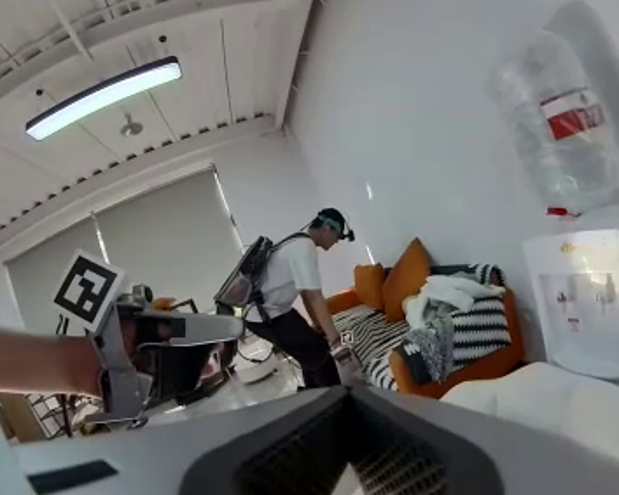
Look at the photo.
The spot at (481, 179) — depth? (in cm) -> Roughly 96.3 cm.
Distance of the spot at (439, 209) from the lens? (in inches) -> 50.7 in.
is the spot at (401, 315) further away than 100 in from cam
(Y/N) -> N
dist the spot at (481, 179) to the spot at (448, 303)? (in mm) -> roughly 559 mm
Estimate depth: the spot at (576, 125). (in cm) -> Maybe 38.1 cm.
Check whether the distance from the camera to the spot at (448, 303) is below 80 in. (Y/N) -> Y
